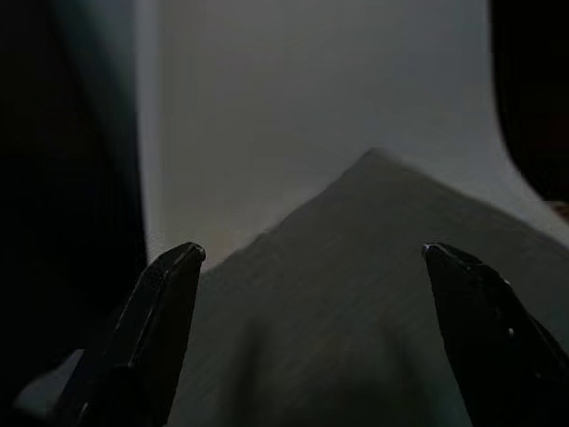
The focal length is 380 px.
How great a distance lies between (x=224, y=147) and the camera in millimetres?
340

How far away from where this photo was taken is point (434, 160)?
1.362 ft

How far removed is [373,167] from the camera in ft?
1.342

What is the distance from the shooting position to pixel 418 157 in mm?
411

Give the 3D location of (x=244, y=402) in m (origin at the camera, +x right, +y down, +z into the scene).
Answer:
(-0.025, 0.116, 0.229)

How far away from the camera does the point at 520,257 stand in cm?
27.6

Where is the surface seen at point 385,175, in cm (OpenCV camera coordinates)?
(11.0, -4.2, 40.9)

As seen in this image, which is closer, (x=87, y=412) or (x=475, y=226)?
(x=87, y=412)

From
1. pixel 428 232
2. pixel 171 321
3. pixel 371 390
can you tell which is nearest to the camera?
pixel 171 321

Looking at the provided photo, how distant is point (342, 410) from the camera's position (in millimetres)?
205

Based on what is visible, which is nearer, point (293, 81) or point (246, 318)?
point (246, 318)

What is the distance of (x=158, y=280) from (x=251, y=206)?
275 millimetres

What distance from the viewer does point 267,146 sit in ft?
1.158

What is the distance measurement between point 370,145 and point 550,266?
7.56 inches

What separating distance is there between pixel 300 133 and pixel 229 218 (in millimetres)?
106

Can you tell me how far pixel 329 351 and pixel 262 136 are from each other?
20.4 cm

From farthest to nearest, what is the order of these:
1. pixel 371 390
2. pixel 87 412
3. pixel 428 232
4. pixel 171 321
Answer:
pixel 428 232
pixel 371 390
pixel 171 321
pixel 87 412

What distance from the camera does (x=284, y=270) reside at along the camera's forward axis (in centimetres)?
27.5

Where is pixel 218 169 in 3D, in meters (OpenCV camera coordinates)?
(-0.060, -0.041, 0.342)

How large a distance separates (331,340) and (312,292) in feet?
0.124

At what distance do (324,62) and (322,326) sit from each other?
0.796 ft

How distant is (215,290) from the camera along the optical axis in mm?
266

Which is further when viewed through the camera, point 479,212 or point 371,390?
point 479,212
